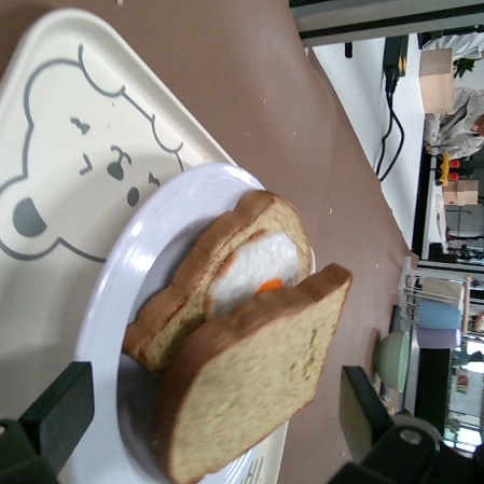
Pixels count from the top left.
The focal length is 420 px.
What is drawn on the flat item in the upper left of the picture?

A cartoon bear face

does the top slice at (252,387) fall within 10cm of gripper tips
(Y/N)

Y.

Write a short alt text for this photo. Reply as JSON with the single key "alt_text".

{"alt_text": "Sideways view of two slices of bread, one topped with what looks like a fried egg, on a white plate over a cream tray with a cartoon bear face, with black gripper fingers at the bottom edge."}

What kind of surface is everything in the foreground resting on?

A plain brown tabletop

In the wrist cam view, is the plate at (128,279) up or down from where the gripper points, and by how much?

Up 3.8cm.

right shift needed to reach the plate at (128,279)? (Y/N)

N.

